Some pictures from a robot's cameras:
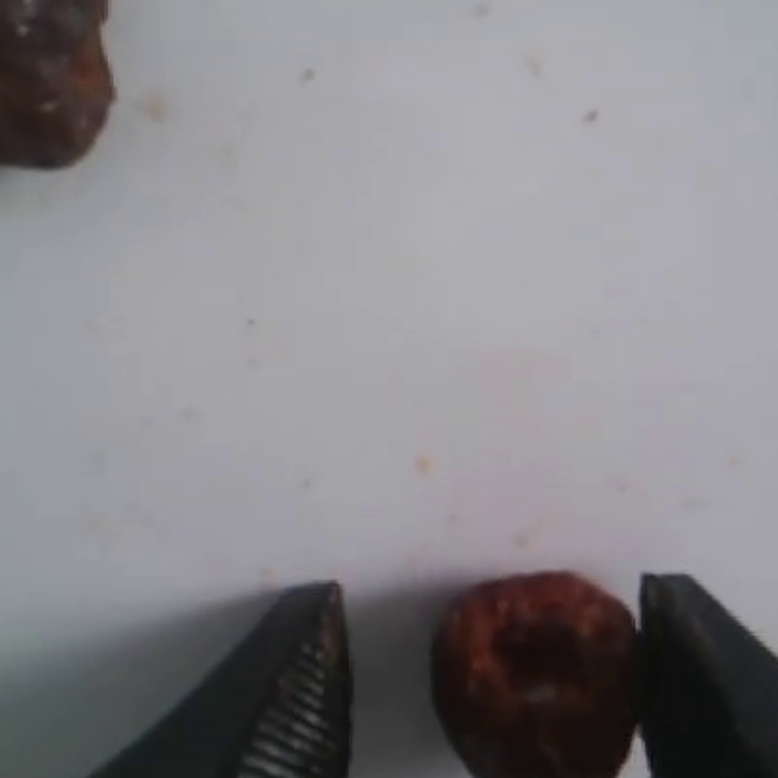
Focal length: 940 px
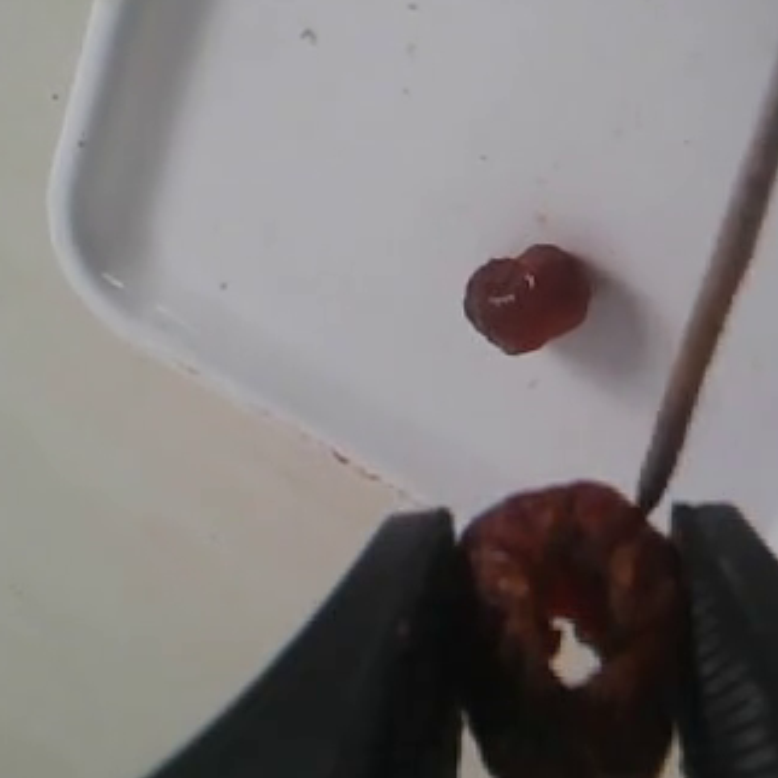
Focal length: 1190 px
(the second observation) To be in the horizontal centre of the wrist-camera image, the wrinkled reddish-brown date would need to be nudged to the left.
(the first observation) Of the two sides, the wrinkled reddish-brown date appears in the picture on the right.
